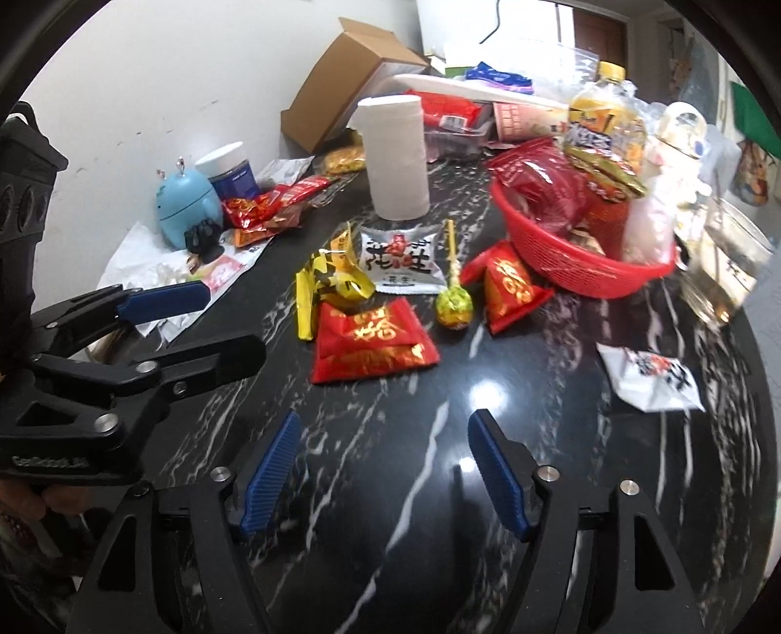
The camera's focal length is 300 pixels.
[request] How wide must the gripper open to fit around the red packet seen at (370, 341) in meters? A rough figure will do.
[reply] about 0.04 metres
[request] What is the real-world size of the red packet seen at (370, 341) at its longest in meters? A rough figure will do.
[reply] about 0.07 metres
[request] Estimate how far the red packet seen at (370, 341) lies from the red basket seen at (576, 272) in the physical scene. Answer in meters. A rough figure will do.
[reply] about 0.15 metres
